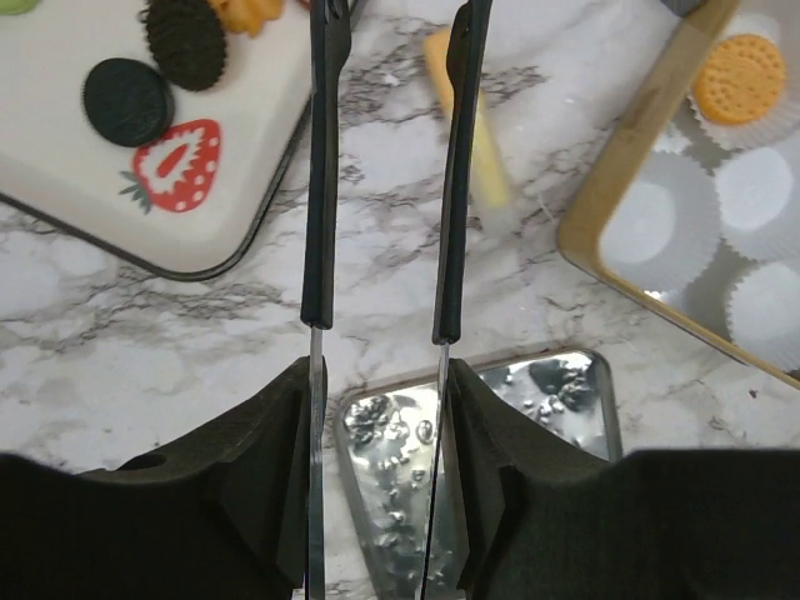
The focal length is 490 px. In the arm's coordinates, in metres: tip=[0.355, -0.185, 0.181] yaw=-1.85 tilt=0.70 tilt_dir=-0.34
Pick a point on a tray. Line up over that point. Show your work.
Tray: at (563, 390)
Where the gripper would land: (380, 290)
Gap right in the picture ≈ 0.121 m
Gap up in the picture ≈ -0.068 m
Picture right, in the arm's axes = (cos(yaw), sin(yaw)) = (cos(-1.85), sin(-1.85)) = (-0.276, -0.961)
Picture up, in the arm's axes = (-sin(yaw), cos(yaw)) = (0.961, -0.276)
Move = gap right × picture right + gap up × picture up = 0.121 × (-0.276, -0.961) + (-0.068) × (0.961, -0.276) = (-0.099, -0.098) m
New position = tip + move = (0.355, -0.185) + (-0.099, -0.098) = (0.256, -0.283) m
Distance to move = √((-0.099)² + (-0.098)²) = 0.139 m
Lined up already (within 0.02 m)? 0.139 ≥ 0.02, so no
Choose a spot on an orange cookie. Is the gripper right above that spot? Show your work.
Orange cookie: at (740, 84)
Where the gripper would land: (380, 290)
Gap right in the picture ≈ 0.204 m
Gap up in the picture ≈ 0.120 m
Picture right, in the arm's axes = (cos(yaw), sin(yaw)) = (cos(-1.85), sin(-1.85)) = (-0.276, -0.961)
Picture up, in the arm's axes = (-sin(yaw), cos(yaw)) = (0.961, -0.276)
Move = gap right × picture right + gap up × picture up = 0.204 × (-0.276, -0.961) + 0.120 × (0.961, -0.276) = (0.059, -0.229) m
New position = tip + move = (0.355, -0.185) + (0.059, -0.229) = (0.414, -0.414) m
Distance to move = √(0.059² + (-0.229)²) = 0.236 m
Lined up (within 0.02 m)? 0.236 ≥ 0.02, so no
